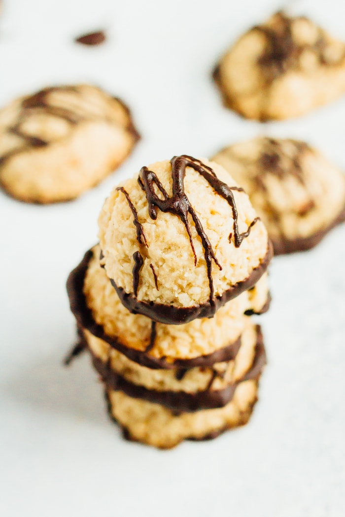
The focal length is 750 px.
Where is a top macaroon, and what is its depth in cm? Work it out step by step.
Pixel: (181, 240)
Edge pixels: (100, 245), (266, 236)
Span in the image = √((266 − 100)² + (245 − 236)²) = 166 px
True span ≈ 4.5 cm
Depth = focal length × true span / span in the image = 750 × 4.5 / 166 = 20.3 cm
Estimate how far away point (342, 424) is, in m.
0.288
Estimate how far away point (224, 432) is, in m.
0.281
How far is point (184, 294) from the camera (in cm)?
20.0
